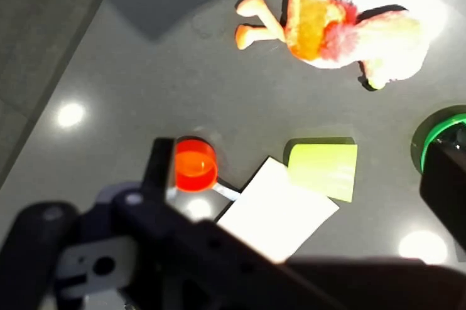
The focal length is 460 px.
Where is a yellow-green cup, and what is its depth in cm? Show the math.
Location: (326, 165)
Endpoints: (288, 165), (354, 173)
Apparent size = √((354 - 288)² + (173 - 165)²) = 66 px
True size ≈ 8.5 cm
Depth = focal length × true size / apparent size = 460 × 8.5 / 66 = 59.2 cm
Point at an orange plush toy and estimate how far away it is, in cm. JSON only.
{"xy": [311, 31], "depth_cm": 53.0}
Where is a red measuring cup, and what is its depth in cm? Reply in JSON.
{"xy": [195, 165], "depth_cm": 68.5}
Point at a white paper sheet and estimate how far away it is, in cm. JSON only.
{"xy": [280, 212], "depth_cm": 69.8}
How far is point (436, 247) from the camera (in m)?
0.669
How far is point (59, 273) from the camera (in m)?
0.092
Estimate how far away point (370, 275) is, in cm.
9.2
